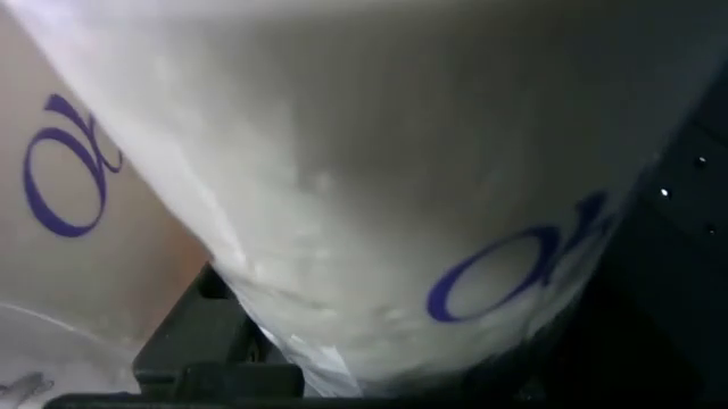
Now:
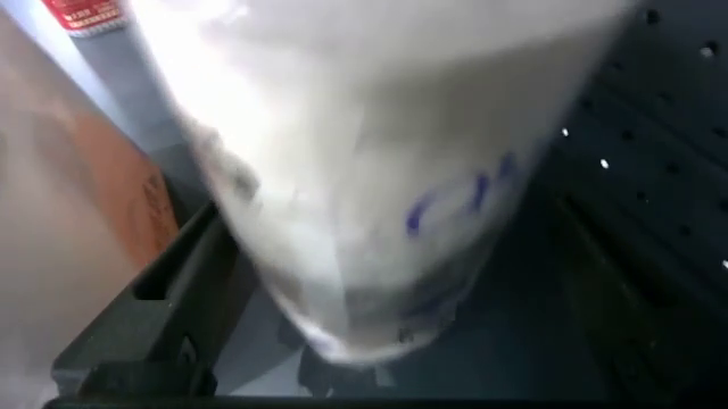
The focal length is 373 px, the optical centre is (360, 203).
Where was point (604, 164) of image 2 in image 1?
[666, 195]
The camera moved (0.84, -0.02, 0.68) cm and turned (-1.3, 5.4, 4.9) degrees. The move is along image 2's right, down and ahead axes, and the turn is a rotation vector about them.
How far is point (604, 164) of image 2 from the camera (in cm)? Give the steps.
Same point in image 1: (666, 195)
Lens distortion: small
Without the rotation = (666, 195) rotated by (1.3, -5.4, -4.9) degrees = (610, 164)
Parallax in x = 610 - 604 = 6 px, too small to triangulate
Depth by eye ≈ 20.8 cm
